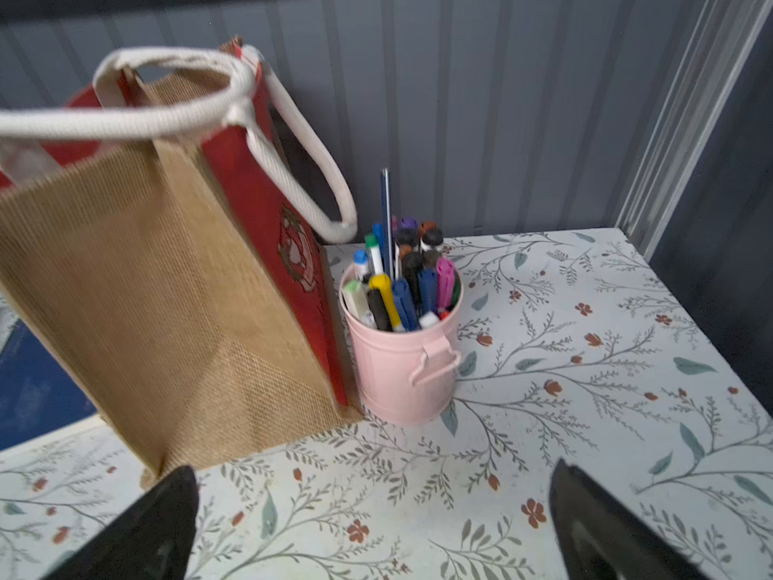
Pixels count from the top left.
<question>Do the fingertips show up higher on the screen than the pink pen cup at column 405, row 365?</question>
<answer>nope</answer>
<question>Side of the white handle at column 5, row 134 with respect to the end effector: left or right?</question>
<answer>left</answer>
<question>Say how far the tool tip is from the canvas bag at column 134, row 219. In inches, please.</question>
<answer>7.6 inches</answer>
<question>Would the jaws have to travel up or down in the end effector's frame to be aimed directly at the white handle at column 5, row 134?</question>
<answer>up</answer>
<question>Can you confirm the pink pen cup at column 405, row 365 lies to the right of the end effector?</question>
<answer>yep</answer>
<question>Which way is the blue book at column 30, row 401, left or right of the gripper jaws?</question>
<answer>left</answer>
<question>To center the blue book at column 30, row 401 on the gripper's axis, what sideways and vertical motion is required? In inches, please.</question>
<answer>13.2 inches left, then 6.3 inches down</answer>
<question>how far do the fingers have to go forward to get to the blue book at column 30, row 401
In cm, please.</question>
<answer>19.4 centimeters</answer>
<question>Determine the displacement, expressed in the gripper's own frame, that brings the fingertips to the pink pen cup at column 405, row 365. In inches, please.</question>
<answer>0.6 inches right, then 3.0 inches down, then 5.7 inches forward</answer>
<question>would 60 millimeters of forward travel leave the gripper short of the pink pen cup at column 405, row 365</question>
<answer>yep</answer>
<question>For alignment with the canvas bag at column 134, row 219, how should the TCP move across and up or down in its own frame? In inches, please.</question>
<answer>5.5 inches left, then 1.1 inches up</answer>
